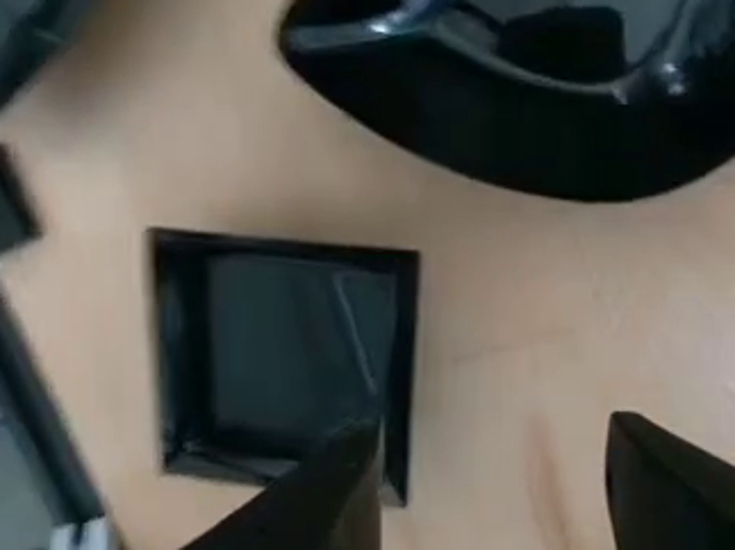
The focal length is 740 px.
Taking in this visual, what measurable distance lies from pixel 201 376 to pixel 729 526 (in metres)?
0.144

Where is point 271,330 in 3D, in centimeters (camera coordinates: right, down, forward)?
(-2.3, 1.4, 18.0)

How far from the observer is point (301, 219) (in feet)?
0.581

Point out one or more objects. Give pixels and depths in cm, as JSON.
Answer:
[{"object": "small square plate", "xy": [283, 351], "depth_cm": 18.1}, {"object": "bigger rounded plate", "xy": [483, 128], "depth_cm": 13.8}]

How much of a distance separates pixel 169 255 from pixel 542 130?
93mm

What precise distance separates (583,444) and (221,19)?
12.8cm

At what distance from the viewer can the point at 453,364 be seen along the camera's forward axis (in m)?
0.175

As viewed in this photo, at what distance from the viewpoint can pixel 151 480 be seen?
0.677ft

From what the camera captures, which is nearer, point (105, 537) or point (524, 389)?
point (524, 389)

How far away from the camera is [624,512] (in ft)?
0.305

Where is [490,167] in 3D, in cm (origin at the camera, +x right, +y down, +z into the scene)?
(2.3, -2.0, 14.0)

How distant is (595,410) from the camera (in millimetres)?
168

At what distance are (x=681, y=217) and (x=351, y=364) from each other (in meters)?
0.082

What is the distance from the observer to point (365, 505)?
0.084m

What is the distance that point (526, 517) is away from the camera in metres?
0.179

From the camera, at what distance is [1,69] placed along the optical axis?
0.515 feet
